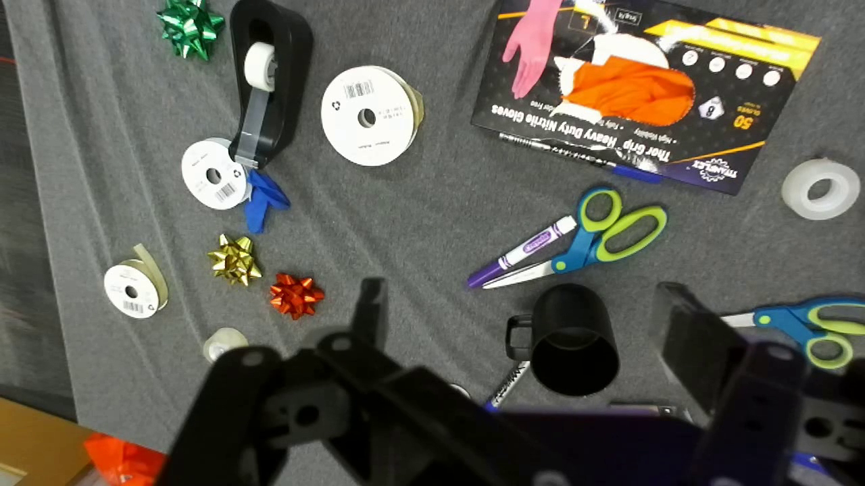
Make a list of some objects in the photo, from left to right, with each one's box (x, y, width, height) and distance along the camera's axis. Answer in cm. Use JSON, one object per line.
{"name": "clear tape roll", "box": [103, 244, 65, 75], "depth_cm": 71.7}
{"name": "clear tape roll", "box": [181, 138, 71, 72], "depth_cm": 61.3}
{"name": "black tape dispenser", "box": [228, 0, 85, 169], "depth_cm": 51.6}
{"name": "clear tape roll", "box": [234, 42, 43, 126], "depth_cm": 50.0}
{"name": "blue ribbon", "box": [245, 170, 46, 64], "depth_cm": 60.7}
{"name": "red gift bow", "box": [270, 273, 54, 47], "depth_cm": 64.9}
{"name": "clear tape roll", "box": [321, 65, 103, 102], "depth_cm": 53.8}
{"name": "purple marker", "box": [468, 216, 109, 72], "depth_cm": 53.8}
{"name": "blue green scissors", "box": [483, 187, 185, 102], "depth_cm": 54.3}
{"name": "black mug", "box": [505, 284, 114, 112], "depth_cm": 54.9}
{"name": "blue green scissors", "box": [722, 298, 143, 71], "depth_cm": 52.2}
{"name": "clear tape roll", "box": [782, 159, 79, 61], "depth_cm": 45.6}

